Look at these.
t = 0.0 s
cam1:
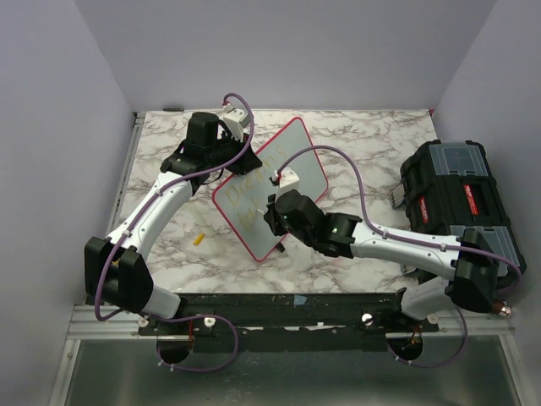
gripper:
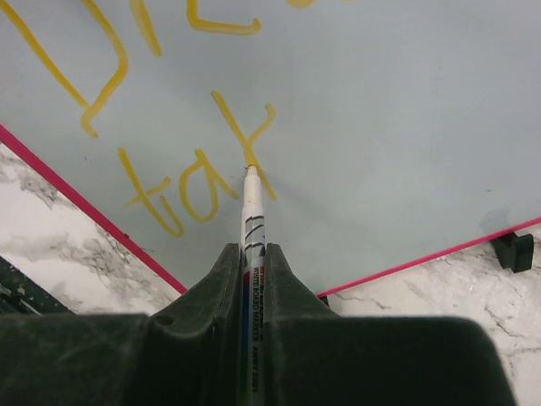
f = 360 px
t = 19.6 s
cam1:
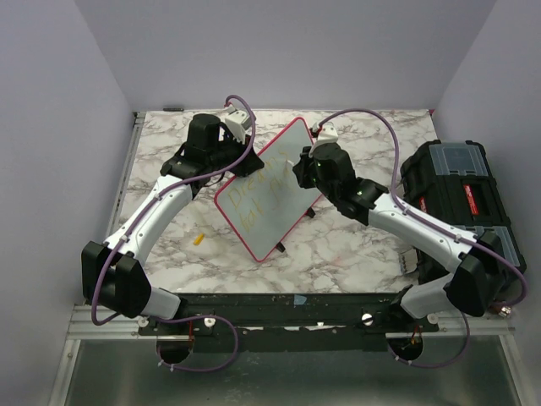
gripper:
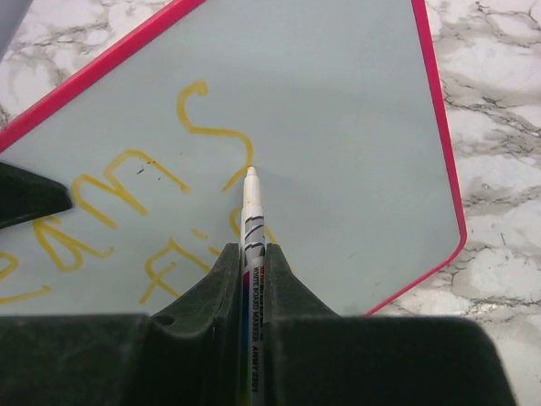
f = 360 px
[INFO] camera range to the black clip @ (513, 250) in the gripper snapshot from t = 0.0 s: 250 millimetres.
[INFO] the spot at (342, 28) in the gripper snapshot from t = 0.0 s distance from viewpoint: 135 millimetres.
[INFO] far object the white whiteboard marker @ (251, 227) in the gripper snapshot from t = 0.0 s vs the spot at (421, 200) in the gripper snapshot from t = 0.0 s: The spot at (421, 200) in the gripper snapshot from t = 0.0 s.
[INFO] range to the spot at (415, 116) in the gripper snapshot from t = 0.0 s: 171 millimetres.
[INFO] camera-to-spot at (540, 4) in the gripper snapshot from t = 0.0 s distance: 142 millimetres.
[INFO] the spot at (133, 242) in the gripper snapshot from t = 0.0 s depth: 199 millimetres.
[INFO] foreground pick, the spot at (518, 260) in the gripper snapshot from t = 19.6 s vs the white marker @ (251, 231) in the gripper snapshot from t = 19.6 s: The white marker @ (251, 231) in the gripper snapshot from t = 19.6 s.
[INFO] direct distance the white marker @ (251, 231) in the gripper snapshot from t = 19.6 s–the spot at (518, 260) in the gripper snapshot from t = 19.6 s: 291 millimetres.
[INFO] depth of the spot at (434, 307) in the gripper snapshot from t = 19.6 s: 324 millimetres.
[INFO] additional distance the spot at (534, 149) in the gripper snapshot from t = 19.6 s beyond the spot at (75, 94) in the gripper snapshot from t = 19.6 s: 204 millimetres.
